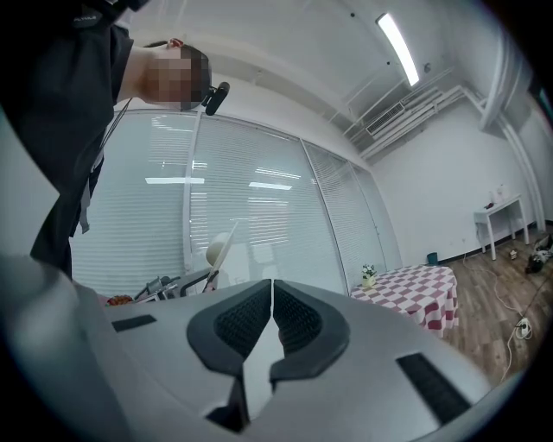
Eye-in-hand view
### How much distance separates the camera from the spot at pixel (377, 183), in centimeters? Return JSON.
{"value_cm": 250.4}

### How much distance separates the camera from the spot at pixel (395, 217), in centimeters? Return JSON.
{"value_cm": 220.4}

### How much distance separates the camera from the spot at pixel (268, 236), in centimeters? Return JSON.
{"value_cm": 80.1}

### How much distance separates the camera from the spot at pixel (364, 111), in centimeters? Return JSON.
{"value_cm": 190.8}

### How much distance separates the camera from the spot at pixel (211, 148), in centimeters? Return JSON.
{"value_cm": 81.5}

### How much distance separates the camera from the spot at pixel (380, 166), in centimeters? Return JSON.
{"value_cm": 240.9}

